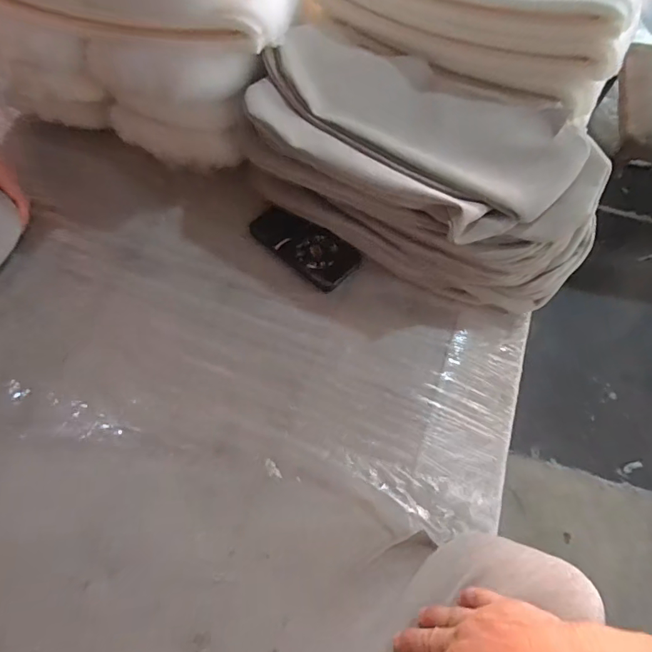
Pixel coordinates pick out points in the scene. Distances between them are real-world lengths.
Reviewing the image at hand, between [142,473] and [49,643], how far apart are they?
0.588 feet

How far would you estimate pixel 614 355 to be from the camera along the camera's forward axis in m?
1.44

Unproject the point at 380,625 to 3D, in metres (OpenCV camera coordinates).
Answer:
(0.053, 0.295, 0.472)

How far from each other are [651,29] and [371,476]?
6.694 ft

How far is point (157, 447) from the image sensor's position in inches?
22.47

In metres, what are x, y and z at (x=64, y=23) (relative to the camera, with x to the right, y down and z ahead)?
(-0.338, -0.391, 0.619)

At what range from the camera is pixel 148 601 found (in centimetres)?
50.7

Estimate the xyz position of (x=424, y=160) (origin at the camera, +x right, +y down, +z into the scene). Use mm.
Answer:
(128, -215, 624)

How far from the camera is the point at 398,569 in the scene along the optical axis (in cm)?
50.4

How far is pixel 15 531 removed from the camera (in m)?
0.53

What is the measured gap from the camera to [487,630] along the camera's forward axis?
13.73 inches

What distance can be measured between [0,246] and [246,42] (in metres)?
0.45

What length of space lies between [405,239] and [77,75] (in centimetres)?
51.7

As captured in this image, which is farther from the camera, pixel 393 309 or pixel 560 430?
pixel 560 430

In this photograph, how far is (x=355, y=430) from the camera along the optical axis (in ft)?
1.94

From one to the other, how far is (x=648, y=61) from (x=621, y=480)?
3.911ft

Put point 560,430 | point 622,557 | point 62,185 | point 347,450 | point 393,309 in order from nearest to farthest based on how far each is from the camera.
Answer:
1. point 347,450
2. point 393,309
3. point 62,185
4. point 622,557
5. point 560,430

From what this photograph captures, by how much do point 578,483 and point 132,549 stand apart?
1158 millimetres

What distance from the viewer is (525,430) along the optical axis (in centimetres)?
135.3

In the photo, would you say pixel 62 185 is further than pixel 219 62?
Yes

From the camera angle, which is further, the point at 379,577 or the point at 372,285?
the point at 372,285

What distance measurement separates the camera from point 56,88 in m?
0.70

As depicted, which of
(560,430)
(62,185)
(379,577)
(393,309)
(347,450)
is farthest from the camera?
(560,430)
